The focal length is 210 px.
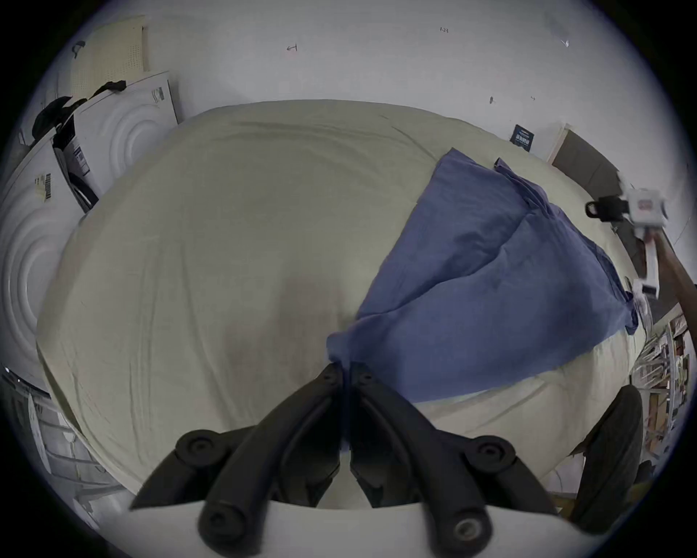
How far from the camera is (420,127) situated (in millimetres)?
441

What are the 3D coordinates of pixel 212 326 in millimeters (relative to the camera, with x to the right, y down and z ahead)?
(-103, 35, 131)

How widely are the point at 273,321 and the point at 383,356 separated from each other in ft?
0.262

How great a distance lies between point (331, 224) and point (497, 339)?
179 mm

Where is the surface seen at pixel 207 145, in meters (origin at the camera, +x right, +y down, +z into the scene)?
(-0.306, -0.292, 0.314)

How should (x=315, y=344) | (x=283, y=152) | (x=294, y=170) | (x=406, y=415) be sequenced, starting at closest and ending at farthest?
(x=406, y=415) < (x=315, y=344) < (x=294, y=170) < (x=283, y=152)

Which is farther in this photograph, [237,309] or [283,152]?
[283,152]

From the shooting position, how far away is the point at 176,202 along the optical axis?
0.679 ft

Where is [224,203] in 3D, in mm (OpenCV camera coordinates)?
(-146, -89, 203)

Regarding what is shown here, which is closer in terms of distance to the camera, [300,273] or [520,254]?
[300,273]

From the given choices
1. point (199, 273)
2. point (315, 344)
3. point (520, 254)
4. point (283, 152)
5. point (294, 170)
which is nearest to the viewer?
point (315, 344)

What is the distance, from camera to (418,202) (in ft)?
0.725

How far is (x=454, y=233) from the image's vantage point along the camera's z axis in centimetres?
19.2

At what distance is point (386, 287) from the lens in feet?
0.523

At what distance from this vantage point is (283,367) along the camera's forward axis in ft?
0.401

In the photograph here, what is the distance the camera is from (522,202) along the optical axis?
0.251 meters

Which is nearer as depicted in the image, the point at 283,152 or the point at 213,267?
the point at 213,267

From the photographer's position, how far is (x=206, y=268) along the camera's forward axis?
15.7 centimetres

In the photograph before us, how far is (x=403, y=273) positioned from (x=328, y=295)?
0.065 m

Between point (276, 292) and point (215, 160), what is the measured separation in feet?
0.990

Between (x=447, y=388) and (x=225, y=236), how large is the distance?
231 mm

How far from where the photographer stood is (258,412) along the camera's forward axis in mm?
104

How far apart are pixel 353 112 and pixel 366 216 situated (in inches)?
20.15
